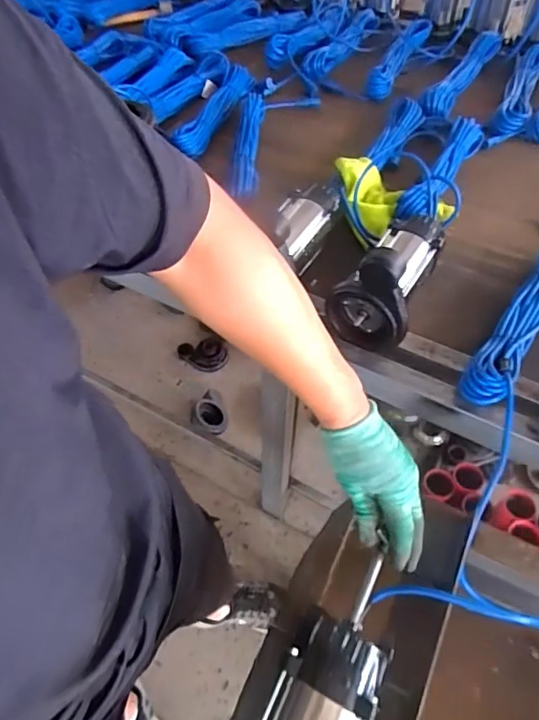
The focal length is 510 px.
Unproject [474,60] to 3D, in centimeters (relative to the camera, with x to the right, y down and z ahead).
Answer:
(46.6, -68.6, 115.4)

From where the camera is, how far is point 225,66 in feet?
3.85

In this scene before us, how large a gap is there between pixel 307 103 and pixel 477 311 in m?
0.68

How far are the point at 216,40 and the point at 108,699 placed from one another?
1426mm

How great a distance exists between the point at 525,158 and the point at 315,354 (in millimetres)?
857

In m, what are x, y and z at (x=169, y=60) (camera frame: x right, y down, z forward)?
(-0.257, -0.769, 1.268)

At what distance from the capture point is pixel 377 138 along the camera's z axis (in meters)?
1.03

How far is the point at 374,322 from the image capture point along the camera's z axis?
0.74m

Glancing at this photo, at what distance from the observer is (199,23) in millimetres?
1399

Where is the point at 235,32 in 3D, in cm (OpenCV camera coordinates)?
(-9.5, -90.5, 136.9)

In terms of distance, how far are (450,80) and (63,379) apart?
1156 millimetres

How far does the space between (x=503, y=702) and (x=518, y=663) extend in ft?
0.15

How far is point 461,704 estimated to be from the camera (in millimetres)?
609

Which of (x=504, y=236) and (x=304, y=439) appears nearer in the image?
(x=504, y=236)

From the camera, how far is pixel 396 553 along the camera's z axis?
503 mm

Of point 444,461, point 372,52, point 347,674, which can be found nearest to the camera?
point 347,674

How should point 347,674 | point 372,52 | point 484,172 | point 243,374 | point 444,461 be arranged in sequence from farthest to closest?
point 243,374
point 444,461
point 372,52
point 484,172
point 347,674

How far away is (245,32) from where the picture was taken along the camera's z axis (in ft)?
4.47

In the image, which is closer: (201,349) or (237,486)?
(237,486)

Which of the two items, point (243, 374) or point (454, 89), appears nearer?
point (454, 89)

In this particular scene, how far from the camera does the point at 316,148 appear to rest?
3.519 feet

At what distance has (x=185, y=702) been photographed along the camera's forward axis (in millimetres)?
1159

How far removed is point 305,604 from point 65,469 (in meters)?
0.37
